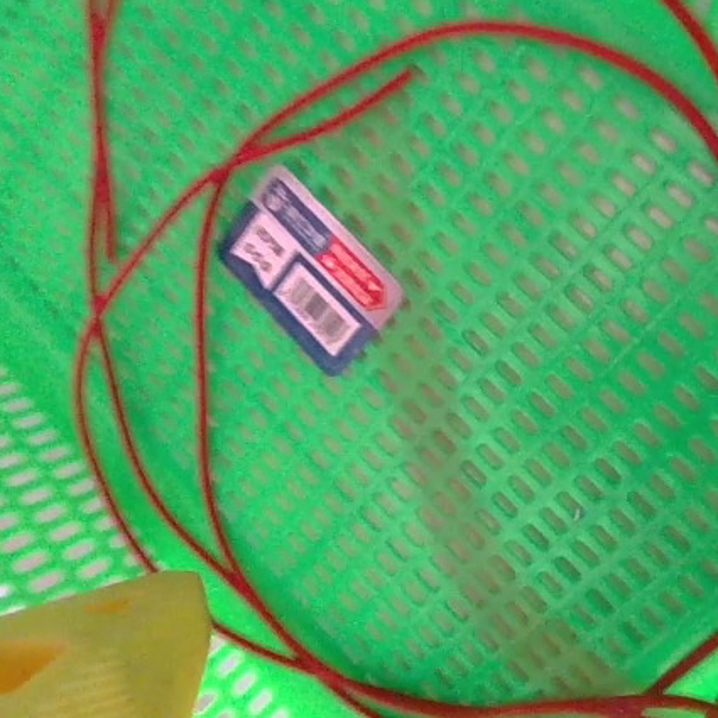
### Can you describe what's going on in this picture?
A long red cord or wire is looped loosely over a green surface full of small slots, like the inside of a basket. A small flat blue, white and red item with a barcode lies within the loops. A yellow piece, probably part of the gripper, pokes in at the lower left.

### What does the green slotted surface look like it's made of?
Plastic, by the look of it.

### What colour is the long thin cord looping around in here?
The cord is red.

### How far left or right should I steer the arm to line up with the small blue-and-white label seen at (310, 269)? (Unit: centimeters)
4.4 centimeters left

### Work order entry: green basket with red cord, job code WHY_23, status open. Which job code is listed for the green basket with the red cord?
WHY_23

